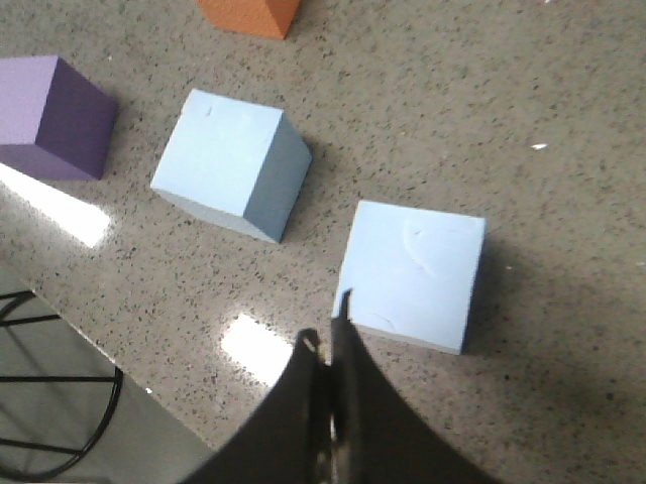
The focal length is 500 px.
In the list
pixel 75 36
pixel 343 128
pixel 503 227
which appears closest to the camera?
pixel 503 227

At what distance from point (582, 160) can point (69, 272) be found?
325 mm

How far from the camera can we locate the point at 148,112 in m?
0.36

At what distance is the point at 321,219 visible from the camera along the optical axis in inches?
11.97

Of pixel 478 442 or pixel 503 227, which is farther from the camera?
pixel 503 227

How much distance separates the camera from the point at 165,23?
0.37 metres

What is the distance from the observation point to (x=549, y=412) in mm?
246

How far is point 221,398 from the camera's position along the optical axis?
11.37 inches

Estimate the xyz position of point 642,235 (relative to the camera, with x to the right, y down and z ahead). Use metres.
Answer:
(0.166, 0.003, 0.258)

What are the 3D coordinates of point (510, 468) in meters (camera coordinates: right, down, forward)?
(0.093, 0.116, 0.244)

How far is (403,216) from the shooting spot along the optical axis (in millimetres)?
231

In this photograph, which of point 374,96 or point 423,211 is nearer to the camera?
point 423,211

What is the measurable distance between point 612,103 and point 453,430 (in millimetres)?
199

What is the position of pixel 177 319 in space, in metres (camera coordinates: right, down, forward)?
(-0.088, 0.055, 0.309)

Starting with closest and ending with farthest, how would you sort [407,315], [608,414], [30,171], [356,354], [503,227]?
[356,354], [407,315], [608,414], [503,227], [30,171]

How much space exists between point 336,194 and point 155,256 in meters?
0.12

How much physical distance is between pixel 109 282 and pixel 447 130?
0.23 meters

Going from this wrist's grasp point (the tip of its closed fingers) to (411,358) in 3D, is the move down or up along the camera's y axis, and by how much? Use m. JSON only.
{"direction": "down", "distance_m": 0.037}

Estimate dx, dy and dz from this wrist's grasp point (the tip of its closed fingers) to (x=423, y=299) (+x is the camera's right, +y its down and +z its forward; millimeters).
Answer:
(42, -1, 102)

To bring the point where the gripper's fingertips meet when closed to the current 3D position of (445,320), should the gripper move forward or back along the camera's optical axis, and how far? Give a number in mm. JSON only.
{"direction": "forward", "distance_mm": 97}

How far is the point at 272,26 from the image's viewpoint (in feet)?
1.09

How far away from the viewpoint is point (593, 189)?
10.64 inches

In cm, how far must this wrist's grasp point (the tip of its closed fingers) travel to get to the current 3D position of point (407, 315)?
10.8

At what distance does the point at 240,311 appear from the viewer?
30.0cm

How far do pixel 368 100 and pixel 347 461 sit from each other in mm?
271

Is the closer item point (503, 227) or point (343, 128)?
point (503, 227)

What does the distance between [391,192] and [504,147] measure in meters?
0.07
